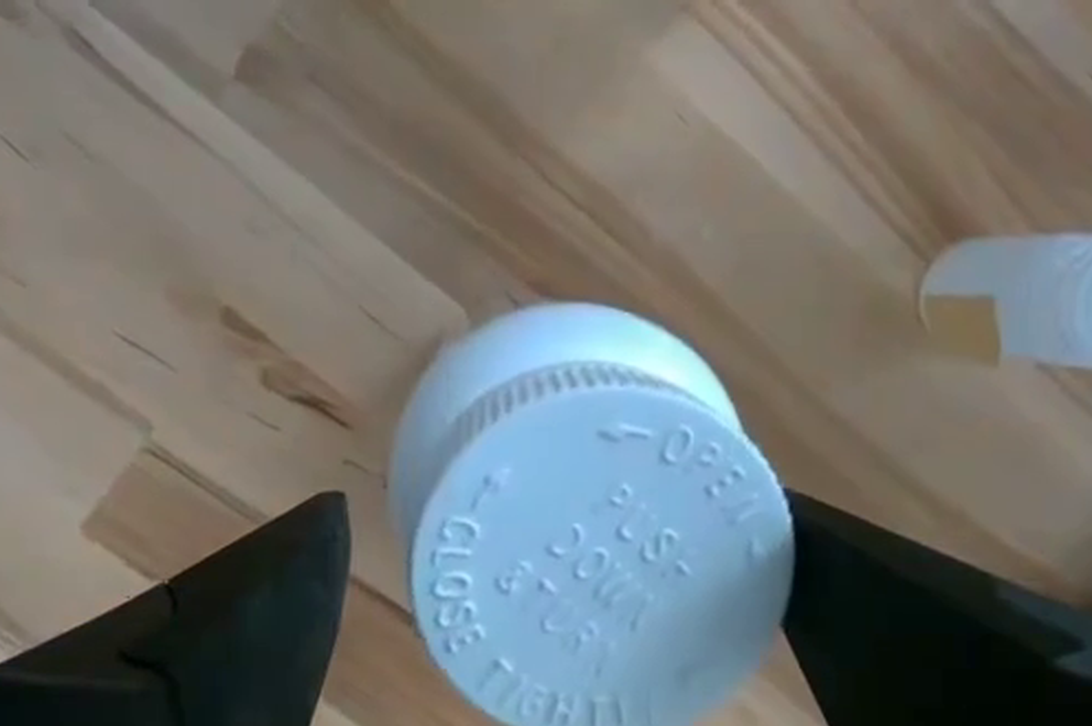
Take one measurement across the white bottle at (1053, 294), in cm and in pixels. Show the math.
Physical span ≈ 3.1 cm
Edges: (1053, 236), (1053, 364)
Apparent span = 364 - 236 = 128 px
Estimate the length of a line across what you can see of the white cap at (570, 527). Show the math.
Physical span ≈ 4.7 cm
Edges: (410, 561), (778, 483)
Apparent span = √((778 - 410)² + (561 - 483)²) = 376 px
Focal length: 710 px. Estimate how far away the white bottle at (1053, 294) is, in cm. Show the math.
Depth = focal length · physical span / apparent span = 710 · 3.1 / 128 = 17.2 cm
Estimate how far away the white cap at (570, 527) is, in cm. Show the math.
Depth = focal length · physical span / apparent span = 710 · 4.7 / 376 = 8.9 cm
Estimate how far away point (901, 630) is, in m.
0.074
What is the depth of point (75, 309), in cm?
21.0
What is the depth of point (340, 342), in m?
0.213
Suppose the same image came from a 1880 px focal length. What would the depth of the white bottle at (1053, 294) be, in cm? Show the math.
Depth = focal length · physical span / apparent span = 1880 · 3.1 / 128 = 45.5 cm
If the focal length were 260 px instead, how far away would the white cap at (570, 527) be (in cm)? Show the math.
Depth = focal length · physical span / apparent span = 260 · 4.7 / 376 = 3.2 cm
